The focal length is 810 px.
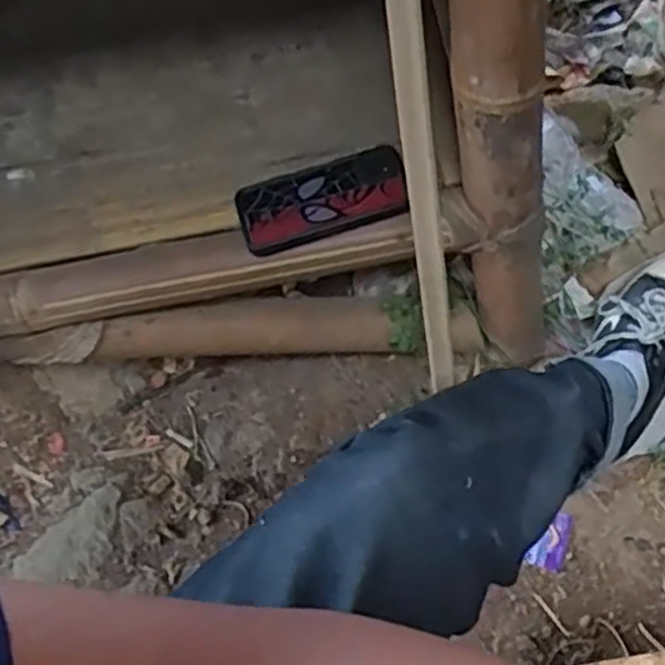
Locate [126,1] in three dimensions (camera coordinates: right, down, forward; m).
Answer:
(-0.238, -0.389, 1.008)

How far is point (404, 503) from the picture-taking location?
434 millimetres

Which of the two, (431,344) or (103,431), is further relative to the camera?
(103,431)

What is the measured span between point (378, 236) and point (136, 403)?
0.423m

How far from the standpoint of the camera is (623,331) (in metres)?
0.834

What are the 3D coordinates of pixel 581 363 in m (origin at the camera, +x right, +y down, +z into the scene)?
(0.242, 0.030, 0.759)

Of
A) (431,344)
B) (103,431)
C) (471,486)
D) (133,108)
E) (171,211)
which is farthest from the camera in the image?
(103,431)

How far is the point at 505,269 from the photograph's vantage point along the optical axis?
821 mm

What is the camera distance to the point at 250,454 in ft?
3.236

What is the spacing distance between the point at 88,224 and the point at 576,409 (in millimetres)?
513

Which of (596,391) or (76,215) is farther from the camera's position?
(76,215)

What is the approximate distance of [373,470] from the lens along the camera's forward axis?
1.468 ft

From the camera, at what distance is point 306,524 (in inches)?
18.13

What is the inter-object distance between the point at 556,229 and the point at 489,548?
61.8 cm

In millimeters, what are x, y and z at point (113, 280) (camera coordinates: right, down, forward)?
(-210, -50, 827)

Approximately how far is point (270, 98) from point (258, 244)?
18.9 centimetres

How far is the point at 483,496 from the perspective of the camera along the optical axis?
475 millimetres

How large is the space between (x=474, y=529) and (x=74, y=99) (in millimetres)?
696

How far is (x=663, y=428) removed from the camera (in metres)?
0.870

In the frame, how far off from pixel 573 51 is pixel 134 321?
0.791 meters

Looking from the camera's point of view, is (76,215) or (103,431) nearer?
(76,215)

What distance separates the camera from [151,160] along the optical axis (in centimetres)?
88.9

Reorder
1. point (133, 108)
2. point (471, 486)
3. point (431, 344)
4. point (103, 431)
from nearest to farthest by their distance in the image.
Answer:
point (471, 486) < point (431, 344) < point (133, 108) < point (103, 431)
